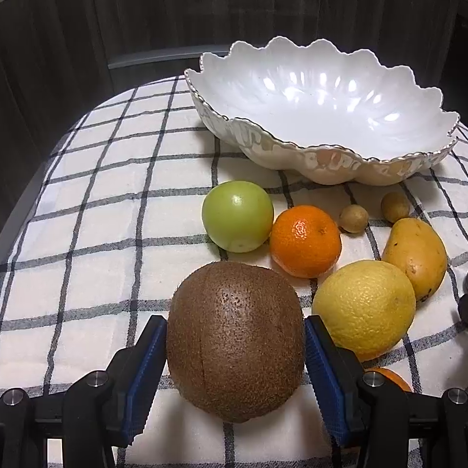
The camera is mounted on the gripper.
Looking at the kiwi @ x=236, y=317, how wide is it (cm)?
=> About 5.0 cm.
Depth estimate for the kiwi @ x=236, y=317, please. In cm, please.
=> About 9.8 cm.
